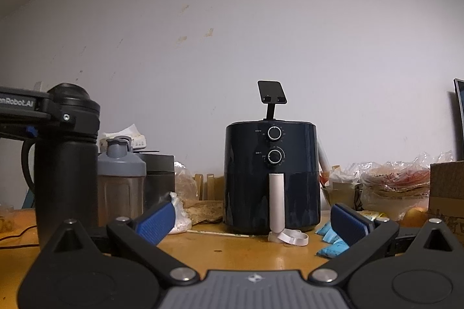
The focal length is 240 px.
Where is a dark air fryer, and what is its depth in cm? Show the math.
Pixel: (260, 148)
Edge pixels: (224, 157), (317, 157)
Span in the image = 317 - 224 = 93 px
Physical span ≈ 24.5 cm
Distance from the camera = focal length × physical span / span in the image = 240 × 24.5 / 93 = 63.2 cm
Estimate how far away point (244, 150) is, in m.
0.596
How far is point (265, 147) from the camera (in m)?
0.577
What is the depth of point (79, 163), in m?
0.176
